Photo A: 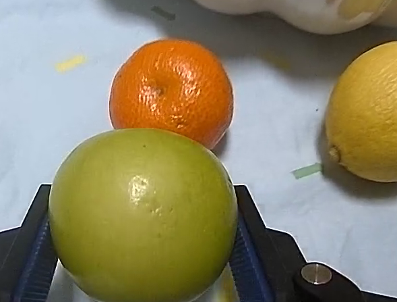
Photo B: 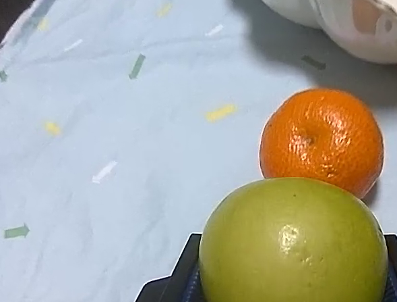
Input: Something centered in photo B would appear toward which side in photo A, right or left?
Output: left
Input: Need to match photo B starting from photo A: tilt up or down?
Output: up
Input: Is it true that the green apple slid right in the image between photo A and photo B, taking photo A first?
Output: yes
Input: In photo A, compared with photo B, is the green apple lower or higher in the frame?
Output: higher
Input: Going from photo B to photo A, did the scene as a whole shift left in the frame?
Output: yes
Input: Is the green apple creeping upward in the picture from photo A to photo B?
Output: no
